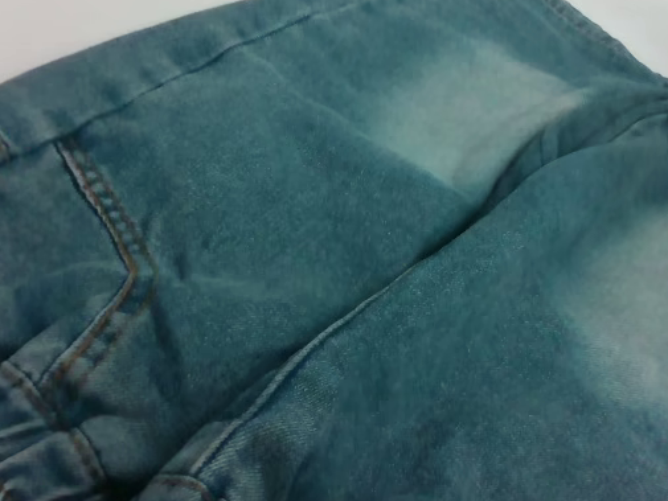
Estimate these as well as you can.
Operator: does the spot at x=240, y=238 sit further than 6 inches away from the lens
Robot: Yes
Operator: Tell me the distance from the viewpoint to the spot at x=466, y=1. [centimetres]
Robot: The depth is 47.0 centimetres.
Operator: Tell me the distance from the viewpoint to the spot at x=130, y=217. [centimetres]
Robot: Its depth is about 26.4 centimetres.
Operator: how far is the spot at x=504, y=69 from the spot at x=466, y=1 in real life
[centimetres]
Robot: Just about 5.6 centimetres.
